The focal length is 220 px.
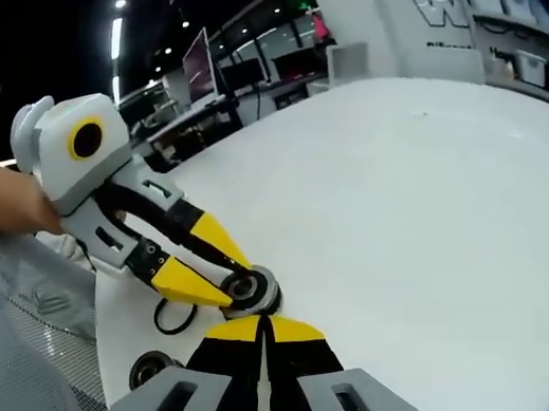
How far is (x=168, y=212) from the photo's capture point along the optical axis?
13.9 centimetres

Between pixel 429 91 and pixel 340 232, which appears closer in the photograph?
pixel 340 232

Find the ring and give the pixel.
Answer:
(172, 316)

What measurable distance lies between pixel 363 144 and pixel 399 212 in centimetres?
16.0

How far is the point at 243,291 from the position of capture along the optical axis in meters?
0.133

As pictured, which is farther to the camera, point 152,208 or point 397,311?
point 152,208

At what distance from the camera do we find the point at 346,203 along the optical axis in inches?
7.98

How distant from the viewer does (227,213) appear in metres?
0.256

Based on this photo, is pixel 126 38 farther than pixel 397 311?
Yes

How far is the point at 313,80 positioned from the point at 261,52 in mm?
2092

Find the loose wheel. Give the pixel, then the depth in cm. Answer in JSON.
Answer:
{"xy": [151, 368], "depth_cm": 9.5}

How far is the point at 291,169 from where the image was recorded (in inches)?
11.73

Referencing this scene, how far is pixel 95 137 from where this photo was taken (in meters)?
0.103

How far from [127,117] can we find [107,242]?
3.487 meters

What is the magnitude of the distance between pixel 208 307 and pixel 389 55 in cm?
222.3

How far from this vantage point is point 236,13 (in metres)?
2.671

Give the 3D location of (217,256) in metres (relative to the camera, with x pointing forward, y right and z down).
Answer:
(0.141, -0.037, 0.033)

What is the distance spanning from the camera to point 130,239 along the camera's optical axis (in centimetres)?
11.7

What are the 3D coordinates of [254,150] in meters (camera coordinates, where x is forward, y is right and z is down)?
(0.417, -0.038, -0.105)
